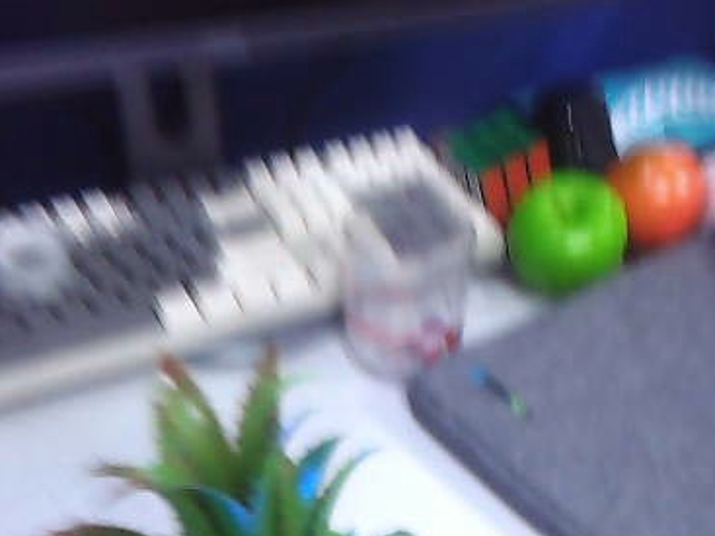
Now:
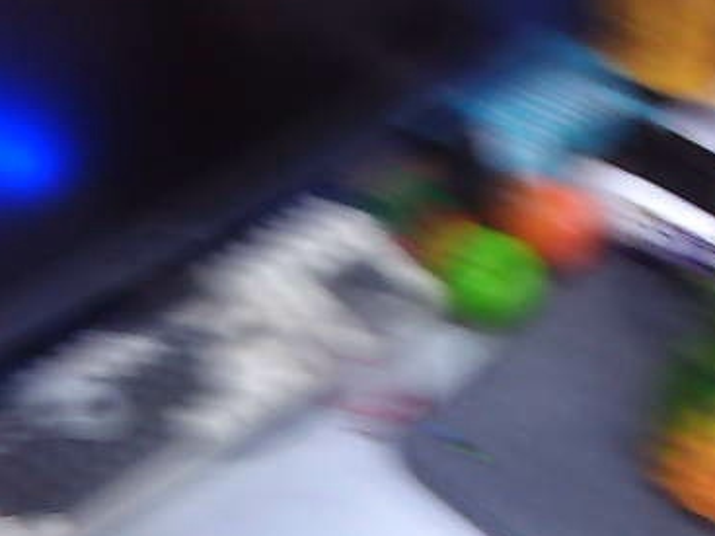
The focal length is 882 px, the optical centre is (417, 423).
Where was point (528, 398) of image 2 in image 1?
[588, 356]
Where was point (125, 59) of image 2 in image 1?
out of view
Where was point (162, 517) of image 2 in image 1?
[74, 411]
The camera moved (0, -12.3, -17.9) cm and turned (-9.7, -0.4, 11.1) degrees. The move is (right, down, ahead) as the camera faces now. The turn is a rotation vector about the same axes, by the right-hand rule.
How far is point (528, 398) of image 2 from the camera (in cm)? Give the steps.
Same point in image 1: (588, 356)
Lens distortion: small
Without the rotation = (588, 356) rotated by (9.7, 0.4, -11.1) degrees = (568, 169)
Shift in y = 169 - 398 = -229 px
Pixels from centre = 169 - 423 = -254 px
Depth = (focal length * move down - pixels from centre * move ahead) / shift = (882 * (-12.3) - (-254) * (-17.9)) / (-229) = (-10848.6 - 4546.6) / (-229) = -15395.2 / (-229) = 67.2 cm
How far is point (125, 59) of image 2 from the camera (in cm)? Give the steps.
Same point in image 1: out of view, so can't triangulate
Depth by eye ~ 52.2 cm
